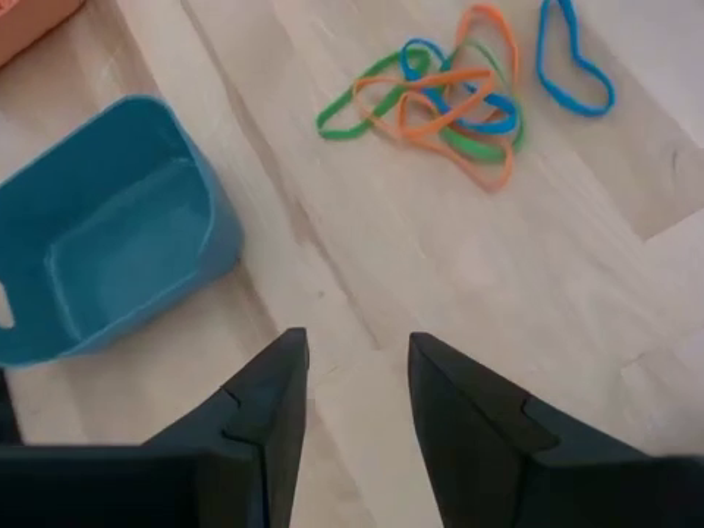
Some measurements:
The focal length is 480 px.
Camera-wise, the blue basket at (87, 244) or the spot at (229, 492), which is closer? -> That would be the spot at (229, 492).
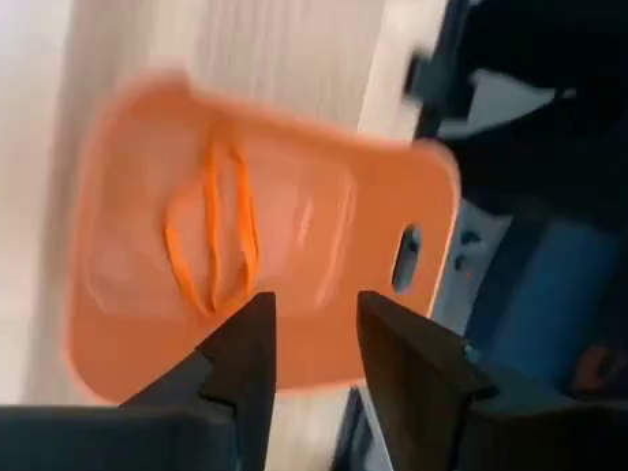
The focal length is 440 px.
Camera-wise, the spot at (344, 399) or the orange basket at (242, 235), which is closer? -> That would be the orange basket at (242, 235).
